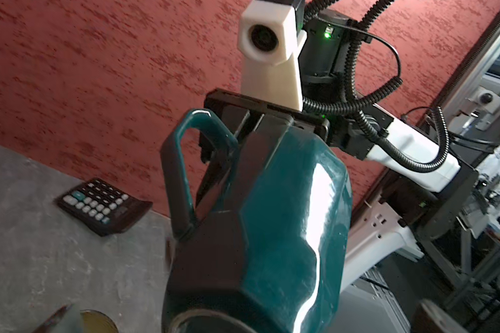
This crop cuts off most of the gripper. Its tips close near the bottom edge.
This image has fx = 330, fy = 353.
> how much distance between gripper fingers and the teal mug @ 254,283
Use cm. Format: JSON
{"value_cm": 2.3}
